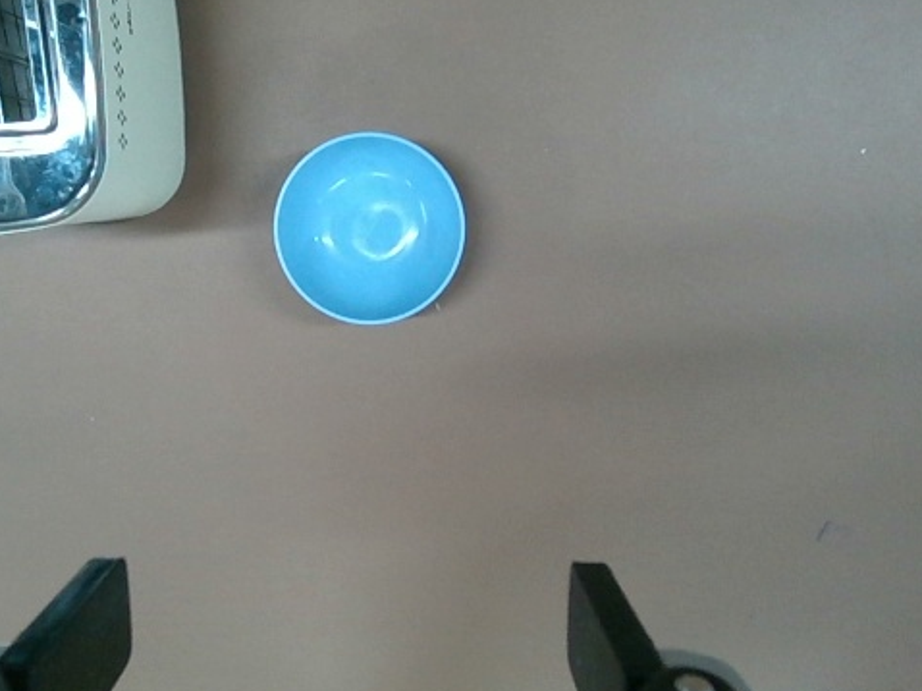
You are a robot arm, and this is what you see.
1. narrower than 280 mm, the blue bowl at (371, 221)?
yes
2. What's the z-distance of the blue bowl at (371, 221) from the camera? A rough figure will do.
57 cm
